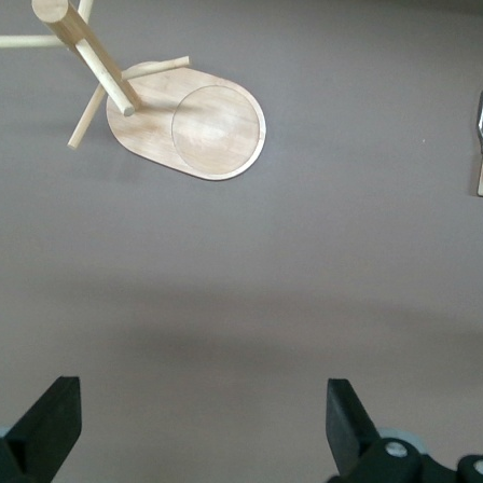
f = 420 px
Prompt: how do i move the hand so it points straight at the rack at pixel 94,52, left/right and up/down
Answer in m.
Response: left by 0.096 / up by 0.184

Prompt: How far forward of the tool tip is the rack at pixel 94,52, along the tool axis? Answer in m.
Response: 0.171

